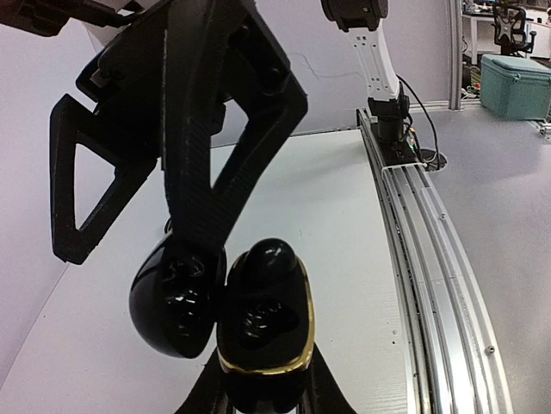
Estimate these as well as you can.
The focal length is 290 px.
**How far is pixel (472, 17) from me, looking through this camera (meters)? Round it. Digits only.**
3.03

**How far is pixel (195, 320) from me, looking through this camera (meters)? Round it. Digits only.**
0.07

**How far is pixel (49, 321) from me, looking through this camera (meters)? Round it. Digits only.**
0.46

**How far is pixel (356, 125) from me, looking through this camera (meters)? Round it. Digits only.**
0.83

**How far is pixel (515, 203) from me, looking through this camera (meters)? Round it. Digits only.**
0.41

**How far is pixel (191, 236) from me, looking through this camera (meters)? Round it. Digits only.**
0.07

